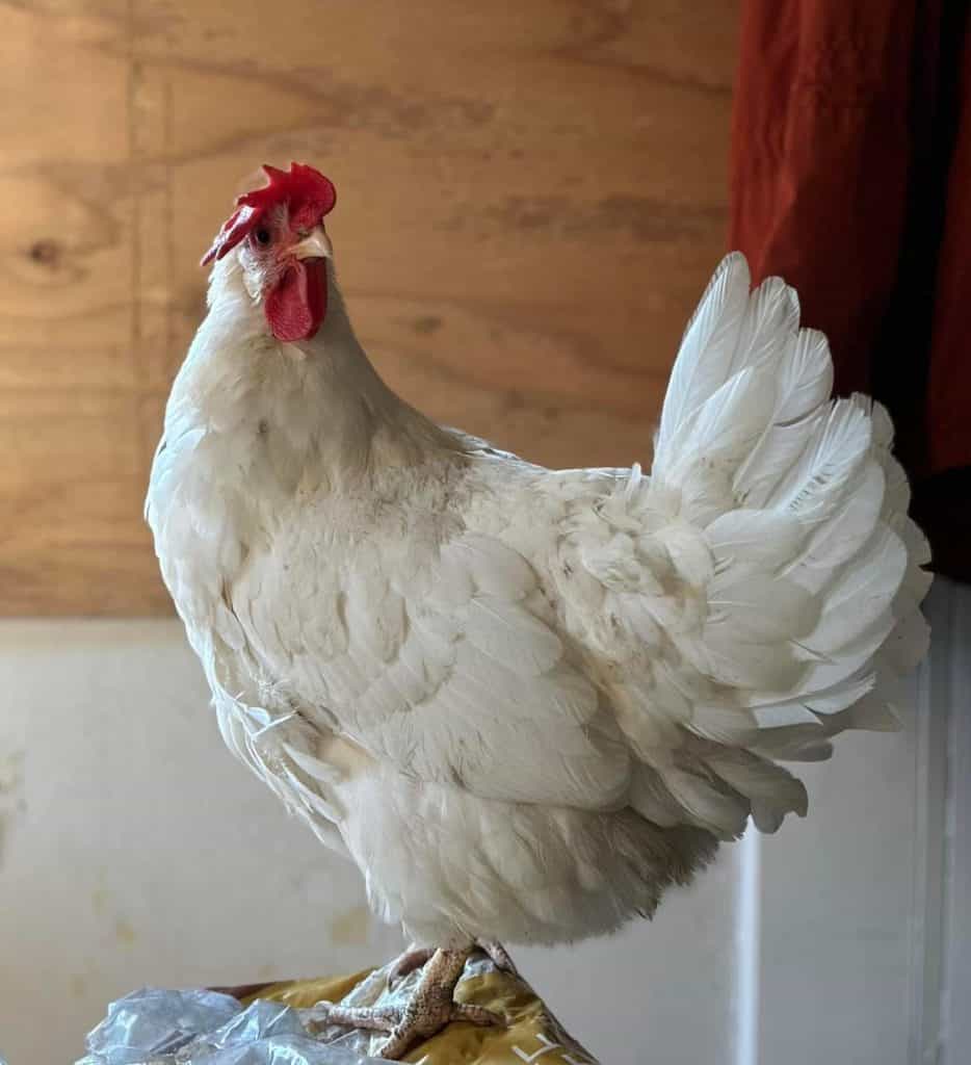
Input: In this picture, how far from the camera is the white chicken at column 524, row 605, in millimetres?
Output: 707 millimetres
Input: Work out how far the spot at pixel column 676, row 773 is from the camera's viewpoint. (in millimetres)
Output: 710 millimetres
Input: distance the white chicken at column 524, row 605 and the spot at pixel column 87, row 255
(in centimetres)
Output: 45.8 centimetres
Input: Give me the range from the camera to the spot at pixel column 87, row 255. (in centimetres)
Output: 101.5 centimetres
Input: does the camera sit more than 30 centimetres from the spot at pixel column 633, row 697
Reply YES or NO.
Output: YES
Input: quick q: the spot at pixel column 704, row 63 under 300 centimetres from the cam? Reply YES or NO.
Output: YES
